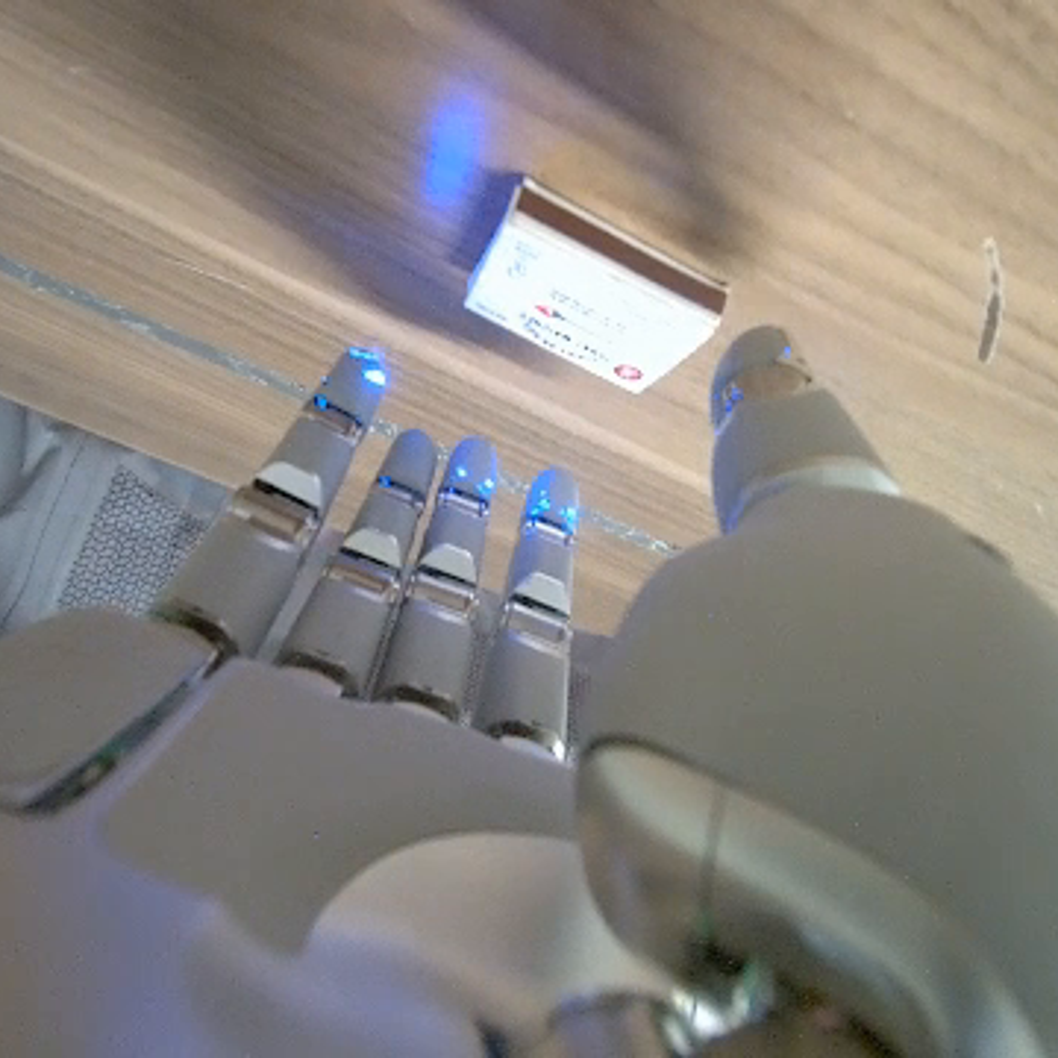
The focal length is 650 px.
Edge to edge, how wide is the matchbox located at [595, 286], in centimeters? 3.3 cm
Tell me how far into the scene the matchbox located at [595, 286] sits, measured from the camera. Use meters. 0.149 m
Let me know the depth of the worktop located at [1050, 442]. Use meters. 0.171 m
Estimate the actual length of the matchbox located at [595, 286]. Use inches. 2.1 in
